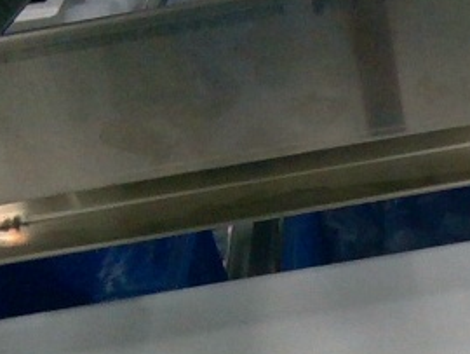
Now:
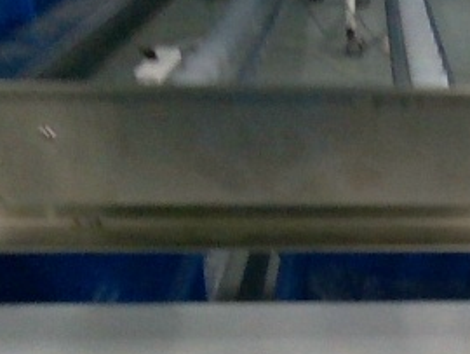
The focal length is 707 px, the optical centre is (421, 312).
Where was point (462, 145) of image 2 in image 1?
[449, 43]
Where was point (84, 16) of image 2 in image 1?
out of view
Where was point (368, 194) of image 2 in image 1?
[336, 132]
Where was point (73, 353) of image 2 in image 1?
out of view
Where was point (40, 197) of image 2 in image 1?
out of view
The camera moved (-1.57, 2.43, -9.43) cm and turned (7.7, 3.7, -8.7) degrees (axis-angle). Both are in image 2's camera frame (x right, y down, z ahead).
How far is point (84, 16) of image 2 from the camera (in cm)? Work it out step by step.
Match in image 1: out of view, so can't triangulate
Depth by eye ≈ 46.3 cm
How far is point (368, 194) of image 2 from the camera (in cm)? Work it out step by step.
Match in image 1: (336, 132)
Lens distortion: small
Without the rotation = (336, 132) rotated by (-7.7, -3.7, 8.7) degrees = (313, 215)
Parallax in x = 313 - 368 = -55 px
Pixels from centre = 313 - 421 = -108 px
Depth = (focal length * move right - pixels from centre * move ahead) / parallax = (707 * (-1.57) - (-108) * (-9.43)) / (-55) = (-1109.99 - 1018.44) / (-55) = -2128.43 / (-55) = 38.7 cm
